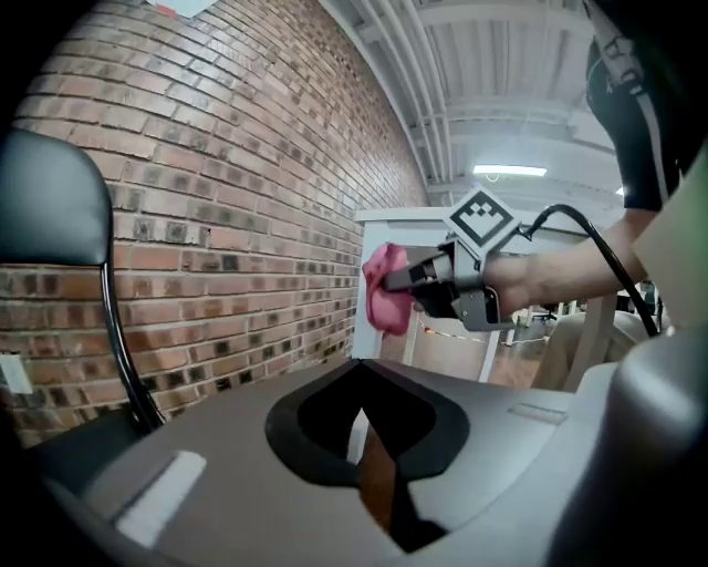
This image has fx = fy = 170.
(1) How far into the scene is the cloth at (388, 311), counting from the camera (millimetres)?
Solution: roughly 236 millimetres
(2) What distance separates point (480, 310) from the camera (millimetres)?
Solution: roughly 159 millimetres
(3) Along the viewing direction, how far away is point (480, 236) (millimetres)?
Solution: roughly 146 millimetres
(4) how far is the cloth at (388, 311) from point (427, 351) in real life
Answer in millimetres.
Solution: roughly 1329 millimetres
(5) So how far is point (501, 188) from point (480, 236) (millimetres)?
Solution: roughly 4093 millimetres
